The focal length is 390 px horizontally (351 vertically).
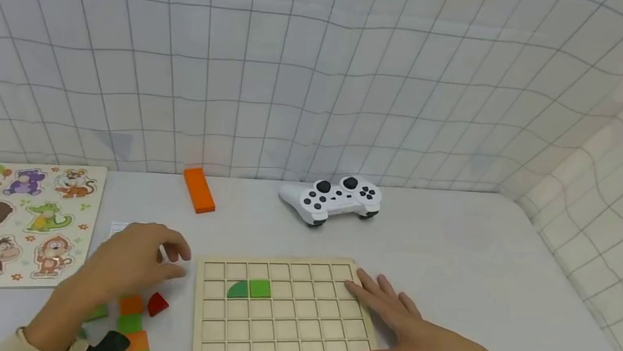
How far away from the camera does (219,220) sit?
56.3cm

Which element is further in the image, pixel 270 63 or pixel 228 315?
pixel 270 63

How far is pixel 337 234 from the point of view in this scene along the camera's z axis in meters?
0.60

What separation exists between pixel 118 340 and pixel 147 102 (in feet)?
1.08

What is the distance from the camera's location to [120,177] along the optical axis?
1.882 ft

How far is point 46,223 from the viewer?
1.583ft

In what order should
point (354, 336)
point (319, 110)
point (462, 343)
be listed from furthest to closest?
point (319, 110), point (354, 336), point (462, 343)

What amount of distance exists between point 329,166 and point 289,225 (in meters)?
0.13

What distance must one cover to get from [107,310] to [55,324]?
0.14m

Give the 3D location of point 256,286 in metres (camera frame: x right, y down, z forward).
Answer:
(-0.072, 0.160, 0.494)

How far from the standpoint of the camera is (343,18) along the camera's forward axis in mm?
472

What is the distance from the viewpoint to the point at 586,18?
521mm

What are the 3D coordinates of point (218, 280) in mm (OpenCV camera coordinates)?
(-120, 150, 487)

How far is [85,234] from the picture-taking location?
48.4 centimetres

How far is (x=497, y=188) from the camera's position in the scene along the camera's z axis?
2.470 feet

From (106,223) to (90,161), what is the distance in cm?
12.3

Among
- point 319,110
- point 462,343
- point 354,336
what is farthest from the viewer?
point 319,110

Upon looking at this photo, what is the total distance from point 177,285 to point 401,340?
279 millimetres

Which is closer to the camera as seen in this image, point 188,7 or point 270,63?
point 188,7

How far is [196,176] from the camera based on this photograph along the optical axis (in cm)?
60.6

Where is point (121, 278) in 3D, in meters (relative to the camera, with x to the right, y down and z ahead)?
(-0.174, 0.104, 0.335)

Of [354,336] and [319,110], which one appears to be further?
[319,110]

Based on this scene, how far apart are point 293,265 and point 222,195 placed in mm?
168
